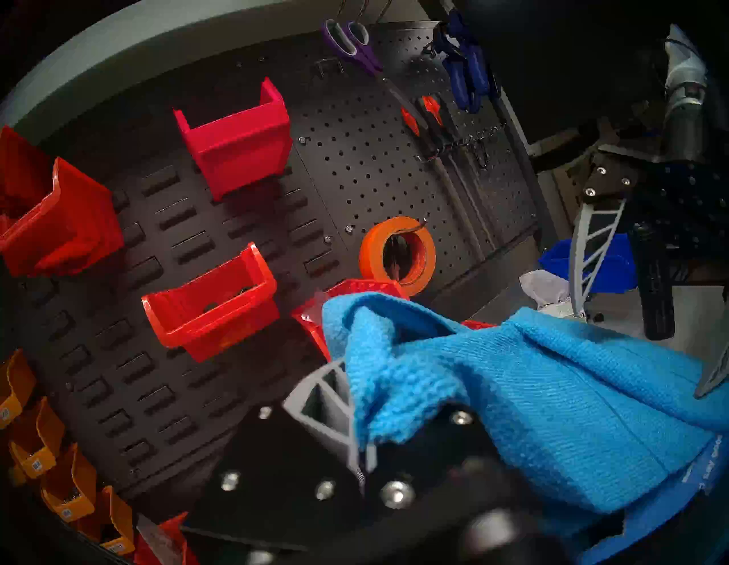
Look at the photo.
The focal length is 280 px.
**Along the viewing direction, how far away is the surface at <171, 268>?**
34 centimetres.

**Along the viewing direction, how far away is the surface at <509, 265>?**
56 centimetres.

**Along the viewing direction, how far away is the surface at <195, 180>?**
35 centimetres.

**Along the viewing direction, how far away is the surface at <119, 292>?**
31 centimetres.

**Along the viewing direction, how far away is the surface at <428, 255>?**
42 centimetres.

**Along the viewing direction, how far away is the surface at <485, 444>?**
7 centimetres.

